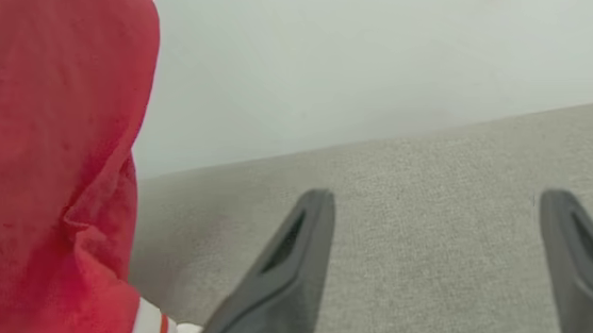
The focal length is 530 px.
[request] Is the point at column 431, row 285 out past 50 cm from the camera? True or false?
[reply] false
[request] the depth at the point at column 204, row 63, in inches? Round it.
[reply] around 24 in
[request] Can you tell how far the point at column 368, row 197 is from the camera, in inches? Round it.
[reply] around 14 in
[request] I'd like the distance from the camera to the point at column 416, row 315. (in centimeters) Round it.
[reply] around 25 cm
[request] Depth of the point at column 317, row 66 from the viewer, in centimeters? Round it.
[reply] around 60 cm
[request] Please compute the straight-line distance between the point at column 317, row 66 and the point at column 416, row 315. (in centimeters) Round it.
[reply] around 40 cm
